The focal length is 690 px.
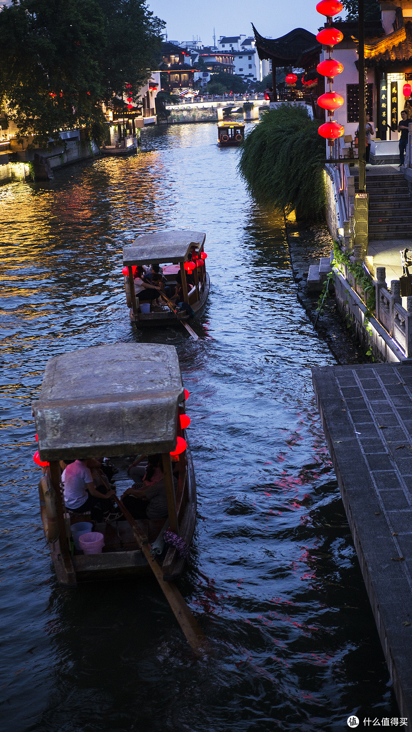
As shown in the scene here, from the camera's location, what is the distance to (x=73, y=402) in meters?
6.85

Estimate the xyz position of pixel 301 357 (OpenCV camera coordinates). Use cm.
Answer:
(193, -17, 1380)

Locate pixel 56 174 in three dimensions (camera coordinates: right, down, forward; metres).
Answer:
(-10.15, -13.00, 46.72)

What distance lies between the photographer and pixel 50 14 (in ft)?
136

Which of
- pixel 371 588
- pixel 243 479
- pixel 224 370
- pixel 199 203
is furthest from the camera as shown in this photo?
pixel 199 203

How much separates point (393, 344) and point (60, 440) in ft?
19.4

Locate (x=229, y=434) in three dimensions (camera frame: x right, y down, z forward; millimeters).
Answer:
(380, 1097, 10961)

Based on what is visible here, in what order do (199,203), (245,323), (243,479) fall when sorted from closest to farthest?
(243,479) < (245,323) < (199,203)

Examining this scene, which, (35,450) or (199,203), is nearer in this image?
(35,450)

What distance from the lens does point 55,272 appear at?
2197cm

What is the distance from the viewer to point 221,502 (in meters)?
9.24

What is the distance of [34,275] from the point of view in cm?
2178

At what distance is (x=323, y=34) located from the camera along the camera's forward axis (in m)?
16.4

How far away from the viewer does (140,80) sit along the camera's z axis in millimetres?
67188

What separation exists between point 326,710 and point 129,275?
36.4 feet

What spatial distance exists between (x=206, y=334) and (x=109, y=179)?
30.7 metres

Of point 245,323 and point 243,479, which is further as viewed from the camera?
point 245,323

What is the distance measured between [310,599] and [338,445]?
5.79ft

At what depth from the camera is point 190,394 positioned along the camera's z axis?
40.9 feet

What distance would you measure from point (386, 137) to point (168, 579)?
2203cm

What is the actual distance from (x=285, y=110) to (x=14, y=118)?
21.3m

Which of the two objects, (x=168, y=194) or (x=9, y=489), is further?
(x=168, y=194)

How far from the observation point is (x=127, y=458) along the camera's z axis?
9.45m
